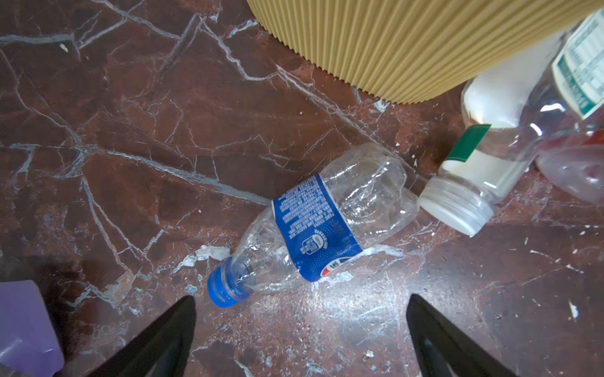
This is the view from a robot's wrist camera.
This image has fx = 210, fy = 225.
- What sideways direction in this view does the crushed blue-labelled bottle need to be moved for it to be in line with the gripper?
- Left.
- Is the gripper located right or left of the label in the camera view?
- Left.
